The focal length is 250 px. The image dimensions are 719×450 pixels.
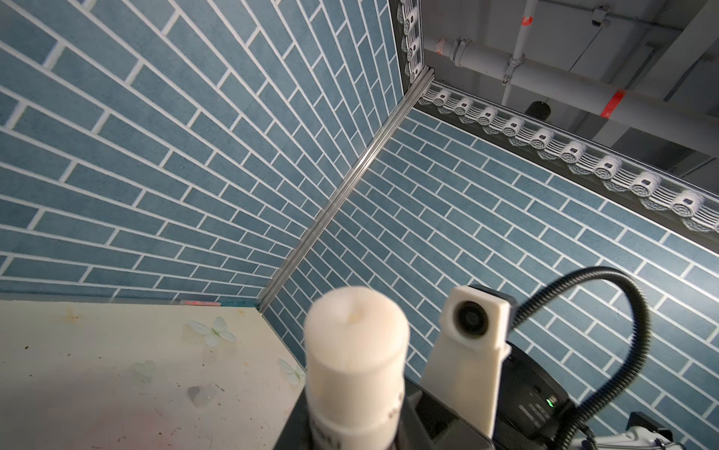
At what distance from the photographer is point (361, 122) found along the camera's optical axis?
2.473 ft

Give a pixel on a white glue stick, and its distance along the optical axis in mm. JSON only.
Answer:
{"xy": [356, 351], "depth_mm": 52}

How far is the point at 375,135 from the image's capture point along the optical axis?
84.2 cm

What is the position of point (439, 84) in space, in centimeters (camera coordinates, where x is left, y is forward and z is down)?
(-29.5, 83.1, -49.9)

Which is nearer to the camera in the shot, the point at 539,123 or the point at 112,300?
the point at 112,300

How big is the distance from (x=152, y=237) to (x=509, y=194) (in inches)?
33.75

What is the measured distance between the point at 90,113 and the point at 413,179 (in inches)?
28.02

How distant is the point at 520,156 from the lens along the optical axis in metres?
0.698

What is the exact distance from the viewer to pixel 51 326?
1.236 feet

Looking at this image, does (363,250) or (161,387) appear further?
(363,250)

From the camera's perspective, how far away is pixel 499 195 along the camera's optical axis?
2.283 feet

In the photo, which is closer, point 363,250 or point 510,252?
point 510,252

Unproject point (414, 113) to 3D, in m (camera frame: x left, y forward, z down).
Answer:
(-0.215, 0.838, -0.413)

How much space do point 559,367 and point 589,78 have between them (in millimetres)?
2194

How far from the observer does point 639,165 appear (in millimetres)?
607

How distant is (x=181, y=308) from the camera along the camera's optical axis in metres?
0.592

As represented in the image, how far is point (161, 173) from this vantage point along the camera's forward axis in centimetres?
44.7

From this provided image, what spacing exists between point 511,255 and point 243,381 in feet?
2.324
